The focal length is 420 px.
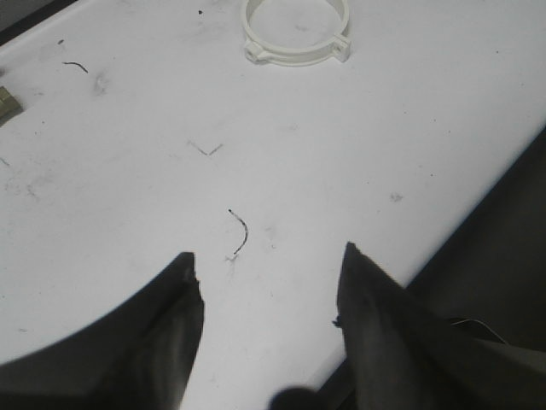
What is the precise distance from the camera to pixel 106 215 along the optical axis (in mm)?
377

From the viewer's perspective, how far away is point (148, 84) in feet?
1.467

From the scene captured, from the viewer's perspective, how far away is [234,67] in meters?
0.454

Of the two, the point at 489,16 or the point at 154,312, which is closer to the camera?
the point at 154,312

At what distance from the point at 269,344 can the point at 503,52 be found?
0.384 m

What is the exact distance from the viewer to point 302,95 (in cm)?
43.3

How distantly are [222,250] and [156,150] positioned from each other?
12.4 cm

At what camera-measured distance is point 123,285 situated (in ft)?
1.137

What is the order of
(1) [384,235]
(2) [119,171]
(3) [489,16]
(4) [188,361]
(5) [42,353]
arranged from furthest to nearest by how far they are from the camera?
(3) [489,16], (2) [119,171], (1) [384,235], (4) [188,361], (5) [42,353]

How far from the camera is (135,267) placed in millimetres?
354

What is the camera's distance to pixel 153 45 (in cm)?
47.2

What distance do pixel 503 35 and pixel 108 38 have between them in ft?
1.442

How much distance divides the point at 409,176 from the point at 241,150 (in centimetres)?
15.8

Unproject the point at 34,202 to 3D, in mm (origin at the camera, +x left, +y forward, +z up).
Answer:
(219, 386, -15)

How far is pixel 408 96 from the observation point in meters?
0.428

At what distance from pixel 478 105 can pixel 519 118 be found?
0.039 m

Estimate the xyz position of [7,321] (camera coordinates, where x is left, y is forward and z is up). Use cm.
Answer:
(21.3, 33.6, -10.8)

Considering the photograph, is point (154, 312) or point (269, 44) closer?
point (154, 312)

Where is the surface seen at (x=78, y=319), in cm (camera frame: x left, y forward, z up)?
(15.5, 33.5, -10.5)

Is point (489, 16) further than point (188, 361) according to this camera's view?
Yes

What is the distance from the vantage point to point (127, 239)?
36.6 cm

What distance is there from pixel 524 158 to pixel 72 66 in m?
0.470

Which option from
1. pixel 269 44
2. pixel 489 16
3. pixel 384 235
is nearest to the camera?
pixel 384 235
